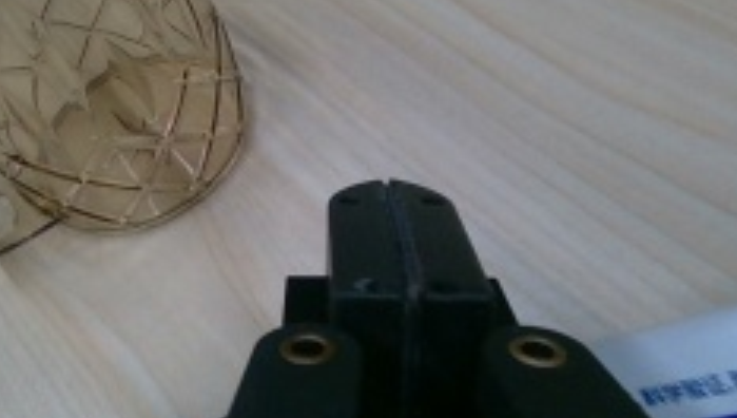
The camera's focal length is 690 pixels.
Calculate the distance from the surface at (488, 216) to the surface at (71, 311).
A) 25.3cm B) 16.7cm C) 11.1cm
C) 11.1cm
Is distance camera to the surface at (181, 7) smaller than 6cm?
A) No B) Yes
A) No
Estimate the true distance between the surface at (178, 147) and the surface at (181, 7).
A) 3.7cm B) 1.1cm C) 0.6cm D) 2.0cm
A) 3.7cm
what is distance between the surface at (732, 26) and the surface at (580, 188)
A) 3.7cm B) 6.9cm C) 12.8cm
B) 6.9cm
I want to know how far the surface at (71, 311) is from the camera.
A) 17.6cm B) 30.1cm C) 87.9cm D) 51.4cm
A) 17.6cm
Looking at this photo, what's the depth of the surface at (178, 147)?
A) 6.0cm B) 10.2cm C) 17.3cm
C) 17.3cm
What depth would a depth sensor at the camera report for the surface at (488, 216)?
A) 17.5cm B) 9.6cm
A) 17.5cm
